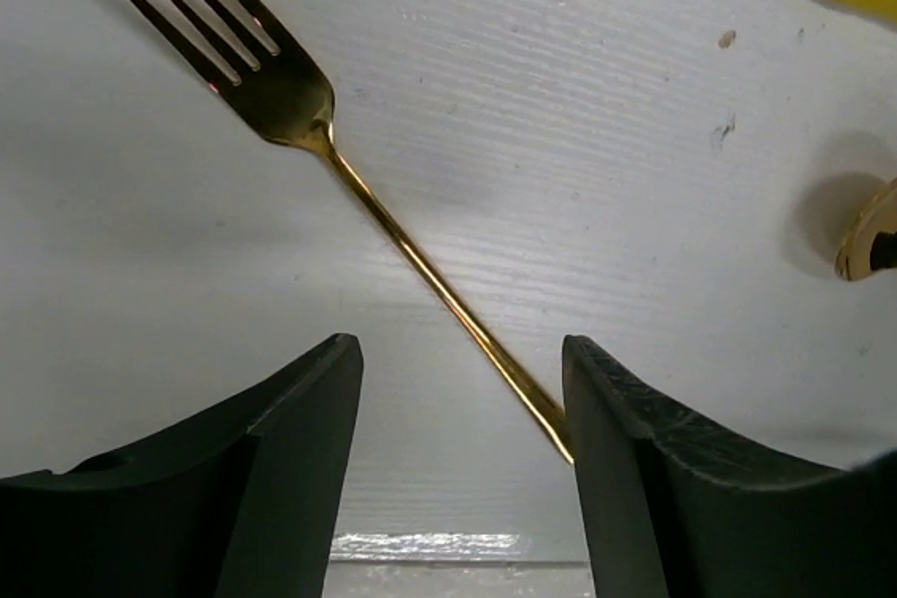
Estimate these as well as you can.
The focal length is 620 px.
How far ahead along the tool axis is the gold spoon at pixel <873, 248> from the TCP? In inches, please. 2.1in
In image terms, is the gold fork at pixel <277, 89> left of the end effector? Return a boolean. true
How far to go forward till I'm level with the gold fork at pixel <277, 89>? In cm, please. 5.4cm
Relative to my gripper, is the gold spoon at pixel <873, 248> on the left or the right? right
